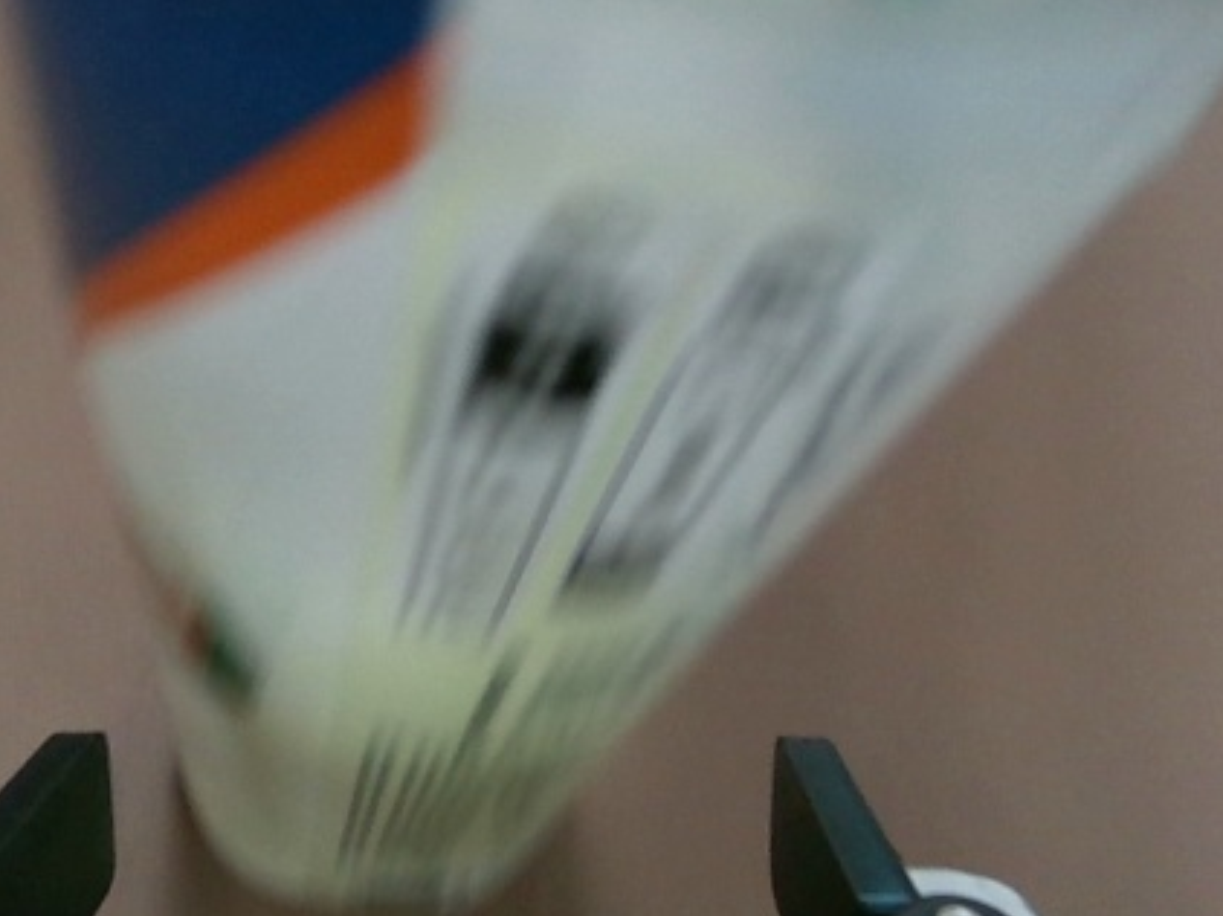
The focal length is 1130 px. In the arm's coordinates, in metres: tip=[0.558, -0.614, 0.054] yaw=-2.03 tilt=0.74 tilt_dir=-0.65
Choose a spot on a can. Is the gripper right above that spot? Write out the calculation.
Can: pixel (589, 311)
Spot straight below the gripper: (442, 802)
Offset right in the picture ~ 0.000 m
Offset up in the picture ~ 0.005 m
Picture right, in the arm's axes = (cos(yaw), sin(yaw)) = (cos(-2.03), sin(-2.03)) = (-0.443, -0.896)
Picture up, in the arm's axes = (-sin(yaw), cos(yaw)) = (0.896, -0.443)
Move = offset right * picture right + offset up * picture up = 0.000 * (-0.443, -0.896) + 0.005 * (0.896, -0.443) = (0.004, -0.002) m
New position = tip + move = (0.558, -0.614) + (0.004, -0.002) = (0.562, -0.616) m
Distance to move = sqrt(0.004**2 + (-0.002)**2) = 0.004 m
Lined up (within 0.02 m)? 0.004 < 0.02, so yes
